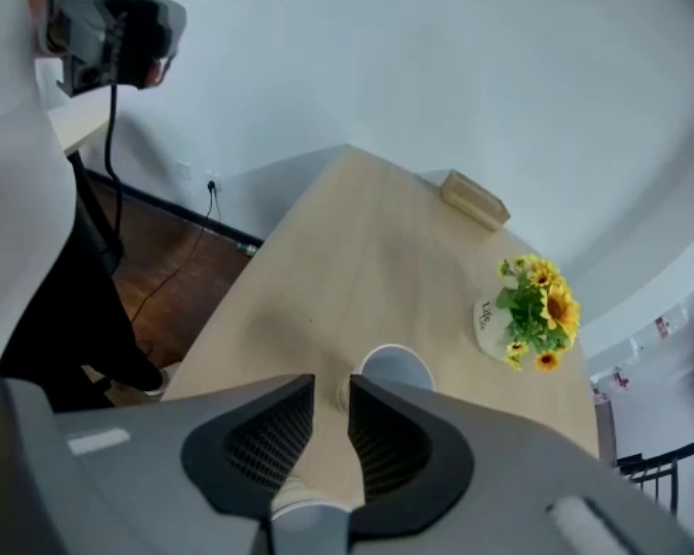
Input: Quick one: depth of the spot at pixel (259, 124), in cm? Just the number.
Output: 65.9
Input: In the actual world, the spot at pixel (252, 363) is how far from the spot at pixel (447, 205), in cm? Just the number.
Output: 67.5
Input: Next: the spot at pixel (433, 161) or the spot at pixel (185, 352), which is closer to the camera?
Output: spot at pixel (433, 161)
Input: please estimate depth for the spot at pixel (447, 205)
Report lengths in cm. Just the number.
Output: 62.8
Input: How much distance separates the camera from the spot at pixel (450, 246), in cm? Just the number.
Output: 48.8
